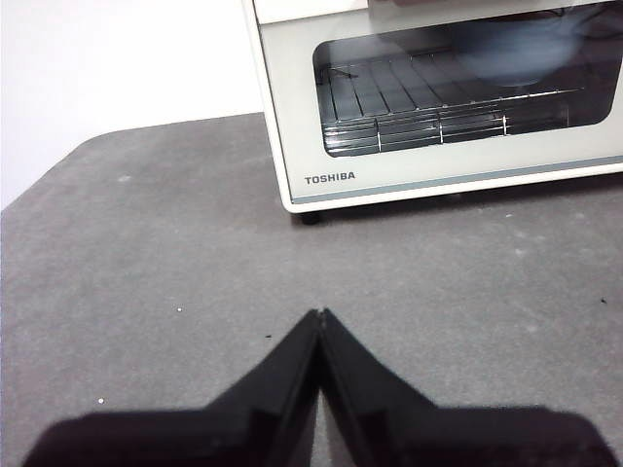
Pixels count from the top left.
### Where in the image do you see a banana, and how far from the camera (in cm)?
I can't find the banana in this picture.

### Find the oven. Give the pixel, then the depth in cm.
(438, 117), 34.1 centimetres

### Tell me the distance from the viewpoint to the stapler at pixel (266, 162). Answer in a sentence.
This image doesn't seem to have a stapler in it.

